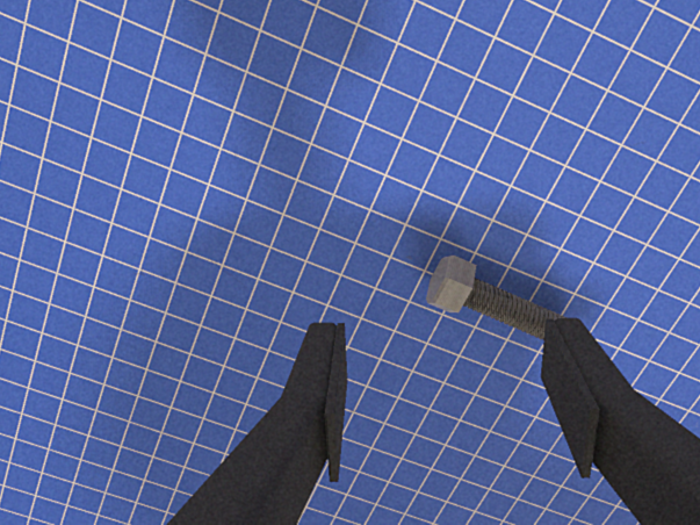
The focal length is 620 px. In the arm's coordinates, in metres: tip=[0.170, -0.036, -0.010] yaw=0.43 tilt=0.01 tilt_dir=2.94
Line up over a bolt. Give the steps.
Bolt: pixel (484, 297)
Where the gripper would land: (429, 251)
Error right in the picture ≈ 0.014 m
Error up in the picture ≈ -0.008 m
Picture right, in the arm's axes = (cos(yaw), sin(yaw)) = (cos(0.43), sin(0.43)) = (0.909, 0.417)
Picture up, in the arm's axes = (-sin(yaw), cos(yaw)) = (-0.417, 0.909)
Move = error right × picture right + error up × picture up = 0.014 × (0.909, 0.417) + (-0.008) × (-0.417, 0.909) = (0.016, -0.001) m
Goal = tip + move = (0.170, -0.036) + (0.016, -0.001) = (0.186, -0.037) m
Distance to move = √(0.016² + (-0.001)²) = 0.016 m
Lined up before moving (within 0.02 m)? 0.016 < 0.02, so yes
